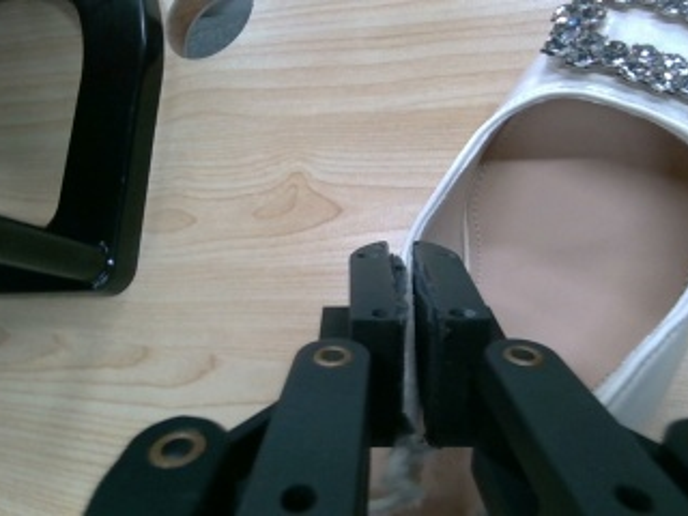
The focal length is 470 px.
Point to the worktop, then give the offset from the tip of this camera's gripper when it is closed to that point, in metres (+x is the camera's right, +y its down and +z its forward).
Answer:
(263, 162), offset (-0.047, -0.047, 0.088)

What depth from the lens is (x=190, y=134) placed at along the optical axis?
217 millimetres

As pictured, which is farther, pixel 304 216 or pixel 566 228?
pixel 304 216

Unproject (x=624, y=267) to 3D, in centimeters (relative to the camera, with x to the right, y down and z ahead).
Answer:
(7.8, 0.3, 12.5)

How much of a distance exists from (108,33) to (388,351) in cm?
23.5

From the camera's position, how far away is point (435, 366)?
7.8cm

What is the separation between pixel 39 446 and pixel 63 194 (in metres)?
0.112

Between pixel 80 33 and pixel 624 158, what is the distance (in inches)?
10.85

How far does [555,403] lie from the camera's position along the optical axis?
0.194 ft

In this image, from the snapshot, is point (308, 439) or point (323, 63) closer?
point (308, 439)

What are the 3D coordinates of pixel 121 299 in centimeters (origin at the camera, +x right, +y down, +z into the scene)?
(-9.8, 1.9, 21.0)

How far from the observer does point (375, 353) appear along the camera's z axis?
0.259 ft

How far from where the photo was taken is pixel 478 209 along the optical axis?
0.516ft

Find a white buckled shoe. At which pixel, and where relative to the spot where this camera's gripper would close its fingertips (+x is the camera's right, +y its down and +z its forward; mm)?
[605,203], offset (63, -22, 21)

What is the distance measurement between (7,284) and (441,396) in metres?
0.224

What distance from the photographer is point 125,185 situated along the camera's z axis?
0.209 m

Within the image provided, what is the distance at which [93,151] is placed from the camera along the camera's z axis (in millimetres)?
218

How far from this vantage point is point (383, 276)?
0.093m

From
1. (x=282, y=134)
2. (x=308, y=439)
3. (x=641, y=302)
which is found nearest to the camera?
(x=308, y=439)
